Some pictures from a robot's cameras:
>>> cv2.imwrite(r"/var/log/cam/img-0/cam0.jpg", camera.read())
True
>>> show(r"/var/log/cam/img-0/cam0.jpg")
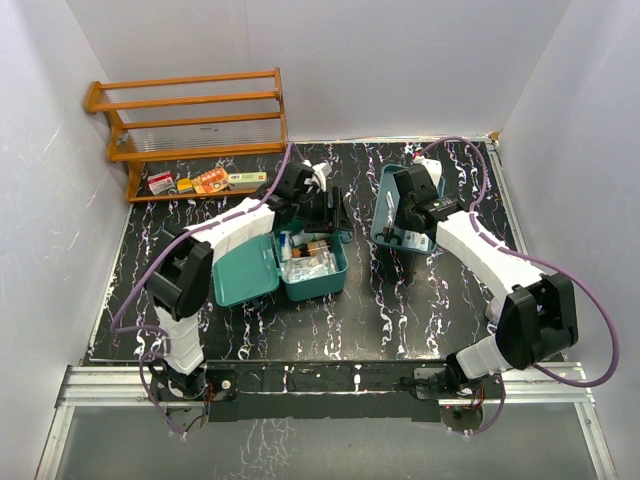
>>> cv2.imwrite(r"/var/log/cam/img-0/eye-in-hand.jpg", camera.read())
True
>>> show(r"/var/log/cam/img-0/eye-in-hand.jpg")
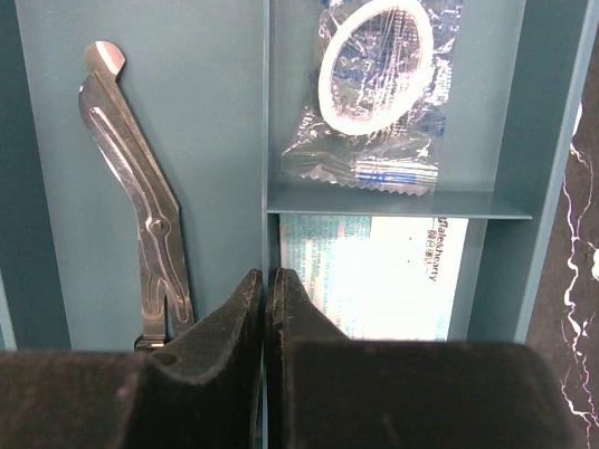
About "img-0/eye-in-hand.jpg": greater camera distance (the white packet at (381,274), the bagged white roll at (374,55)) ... The white packet.
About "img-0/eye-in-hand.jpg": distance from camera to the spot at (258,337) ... 11.7 cm.
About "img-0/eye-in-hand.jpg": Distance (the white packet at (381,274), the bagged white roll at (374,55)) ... 6.7 cm.
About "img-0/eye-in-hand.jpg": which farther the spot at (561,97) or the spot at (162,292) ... The spot at (162,292).
